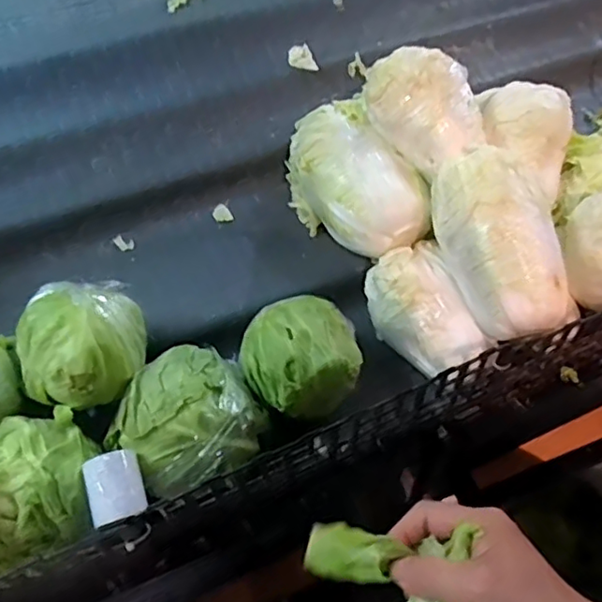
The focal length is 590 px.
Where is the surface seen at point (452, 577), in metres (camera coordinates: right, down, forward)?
(0.081, 0.147, 0.315)

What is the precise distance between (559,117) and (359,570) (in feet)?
1.68

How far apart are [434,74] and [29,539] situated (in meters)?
0.56

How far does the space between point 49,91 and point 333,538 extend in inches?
23.82

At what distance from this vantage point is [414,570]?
1.080 ft

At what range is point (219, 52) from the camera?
0.75 m

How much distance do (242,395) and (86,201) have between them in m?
0.33

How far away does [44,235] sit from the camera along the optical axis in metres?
0.68

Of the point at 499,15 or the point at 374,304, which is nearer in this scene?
the point at 374,304

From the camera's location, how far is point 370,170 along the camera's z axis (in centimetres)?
62.2

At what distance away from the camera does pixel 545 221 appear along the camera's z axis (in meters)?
0.54

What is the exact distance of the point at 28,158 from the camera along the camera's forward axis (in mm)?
681

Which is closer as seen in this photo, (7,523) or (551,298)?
(7,523)

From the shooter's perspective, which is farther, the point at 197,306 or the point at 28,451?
the point at 197,306

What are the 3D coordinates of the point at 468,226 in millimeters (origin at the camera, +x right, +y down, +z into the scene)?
(156, -70, 551)

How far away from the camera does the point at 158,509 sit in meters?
0.46

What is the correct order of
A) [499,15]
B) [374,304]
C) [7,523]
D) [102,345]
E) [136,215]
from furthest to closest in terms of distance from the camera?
[499,15]
[136,215]
[374,304]
[102,345]
[7,523]

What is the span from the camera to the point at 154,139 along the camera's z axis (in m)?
0.72

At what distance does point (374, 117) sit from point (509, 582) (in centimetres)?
47.7

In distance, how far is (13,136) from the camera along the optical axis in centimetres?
67.9

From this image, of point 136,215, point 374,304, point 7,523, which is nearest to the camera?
point 7,523

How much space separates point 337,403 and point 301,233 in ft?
0.75

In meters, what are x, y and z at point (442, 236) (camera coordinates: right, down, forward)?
(0.139, -0.063, 0.583)
